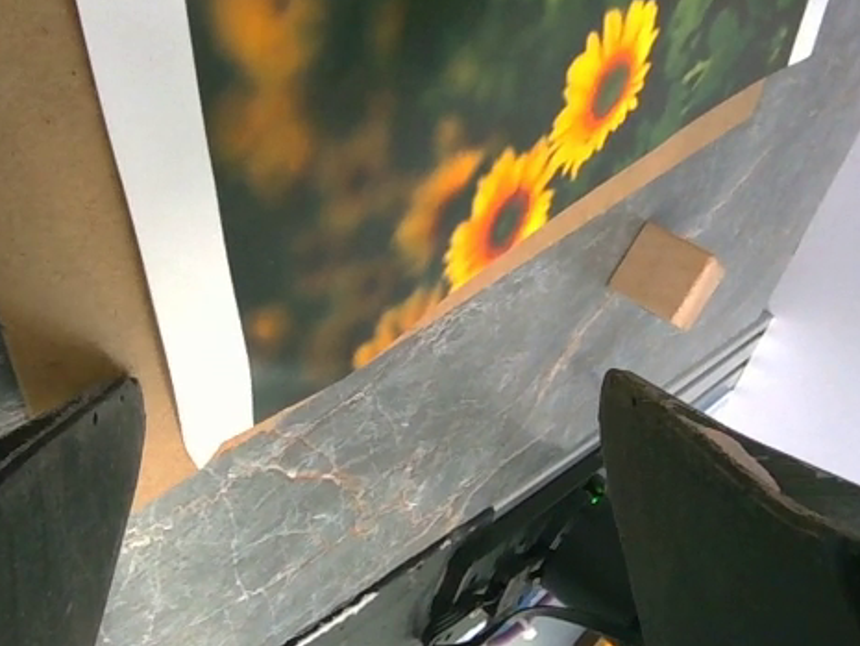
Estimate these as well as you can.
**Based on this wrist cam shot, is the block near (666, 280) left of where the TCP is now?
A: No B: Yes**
A: No

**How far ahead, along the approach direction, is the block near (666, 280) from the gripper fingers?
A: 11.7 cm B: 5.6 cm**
A: 11.7 cm

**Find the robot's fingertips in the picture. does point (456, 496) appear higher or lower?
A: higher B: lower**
B: lower

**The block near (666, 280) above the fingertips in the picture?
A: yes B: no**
A: yes

